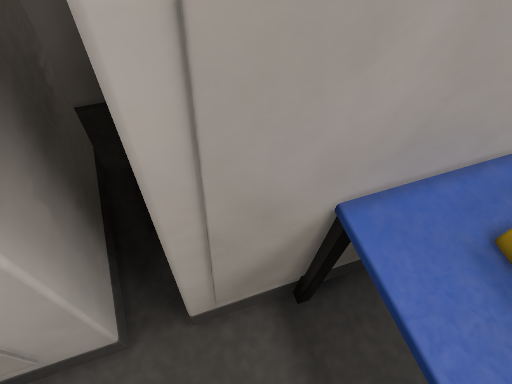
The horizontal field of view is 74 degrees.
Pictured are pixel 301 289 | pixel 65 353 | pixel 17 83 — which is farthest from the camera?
pixel 301 289

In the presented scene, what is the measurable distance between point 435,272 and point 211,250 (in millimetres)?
506

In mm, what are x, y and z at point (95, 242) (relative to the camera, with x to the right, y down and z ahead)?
(-579, 182, 1226)

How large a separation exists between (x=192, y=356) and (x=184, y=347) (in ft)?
0.15

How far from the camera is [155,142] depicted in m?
0.47

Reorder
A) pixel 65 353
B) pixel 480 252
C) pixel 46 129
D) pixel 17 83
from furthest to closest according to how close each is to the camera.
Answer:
pixel 65 353 > pixel 46 129 > pixel 17 83 > pixel 480 252

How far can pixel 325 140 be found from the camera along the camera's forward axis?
59.1 centimetres

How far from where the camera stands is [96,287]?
1091 millimetres

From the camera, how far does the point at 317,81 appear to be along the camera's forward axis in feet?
1.53

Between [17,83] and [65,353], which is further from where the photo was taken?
[65,353]

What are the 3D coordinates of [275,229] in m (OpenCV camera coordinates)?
(0.048, 0.092, 0.833)

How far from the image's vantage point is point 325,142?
0.60m

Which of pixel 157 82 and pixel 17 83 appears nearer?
pixel 157 82

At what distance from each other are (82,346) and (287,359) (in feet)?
2.45

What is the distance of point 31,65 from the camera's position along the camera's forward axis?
1020 mm

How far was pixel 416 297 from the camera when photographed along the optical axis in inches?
28.27

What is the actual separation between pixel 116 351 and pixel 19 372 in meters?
0.30

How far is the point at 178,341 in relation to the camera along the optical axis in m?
1.35

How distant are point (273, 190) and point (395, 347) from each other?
3.643ft

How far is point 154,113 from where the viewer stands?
431 millimetres

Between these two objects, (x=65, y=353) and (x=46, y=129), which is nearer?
(x=46, y=129)

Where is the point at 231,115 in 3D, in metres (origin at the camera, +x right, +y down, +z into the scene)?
(-0.033, -0.104, 0.463)

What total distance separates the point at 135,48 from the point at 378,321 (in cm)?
145.6
